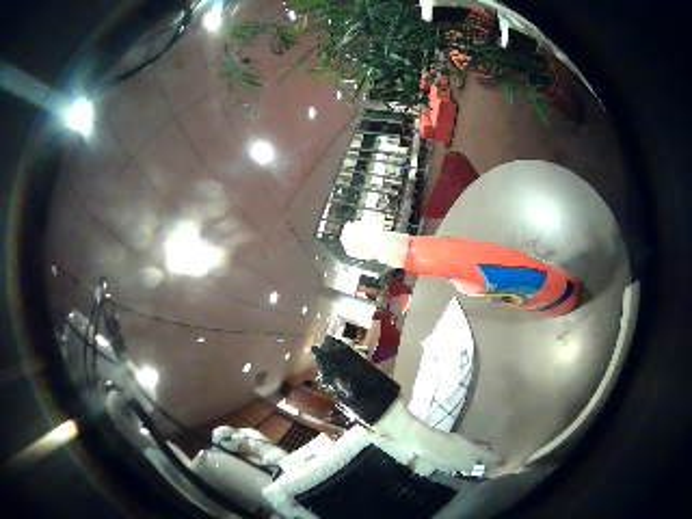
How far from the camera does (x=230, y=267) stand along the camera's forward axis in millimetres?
2299

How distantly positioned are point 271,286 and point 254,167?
7.750ft

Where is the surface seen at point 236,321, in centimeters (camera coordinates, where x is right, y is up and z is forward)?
(-196.8, -120.7, 256.3)

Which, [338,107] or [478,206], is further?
[338,107]

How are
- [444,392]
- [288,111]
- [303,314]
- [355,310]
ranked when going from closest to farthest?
[444,392], [288,111], [303,314], [355,310]

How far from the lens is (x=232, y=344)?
247.6 cm

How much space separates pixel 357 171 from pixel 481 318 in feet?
20.360

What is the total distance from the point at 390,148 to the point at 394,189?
5.491 feet

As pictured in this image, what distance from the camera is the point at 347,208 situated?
5.802 meters

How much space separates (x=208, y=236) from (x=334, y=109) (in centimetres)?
457.9

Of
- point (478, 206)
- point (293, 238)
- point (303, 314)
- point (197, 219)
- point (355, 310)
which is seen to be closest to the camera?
point (478, 206)

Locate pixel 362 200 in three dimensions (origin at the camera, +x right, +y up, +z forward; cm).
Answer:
(62.0, 194.5, 565.6)

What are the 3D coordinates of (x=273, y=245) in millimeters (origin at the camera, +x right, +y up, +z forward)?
(-1435, 196, 3188)

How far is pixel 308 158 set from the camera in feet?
11.296

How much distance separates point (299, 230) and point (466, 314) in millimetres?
3897

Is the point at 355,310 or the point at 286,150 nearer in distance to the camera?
the point at 286,150

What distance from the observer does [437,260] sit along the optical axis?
0.124 meters

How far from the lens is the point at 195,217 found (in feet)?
5.221

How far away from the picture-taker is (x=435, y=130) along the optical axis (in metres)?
2.685

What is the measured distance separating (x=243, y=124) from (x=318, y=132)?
222.4 centimetres

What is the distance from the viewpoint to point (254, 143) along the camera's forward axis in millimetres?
2079

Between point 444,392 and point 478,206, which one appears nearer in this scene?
point 444,392

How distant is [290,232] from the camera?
361.0 centimetres
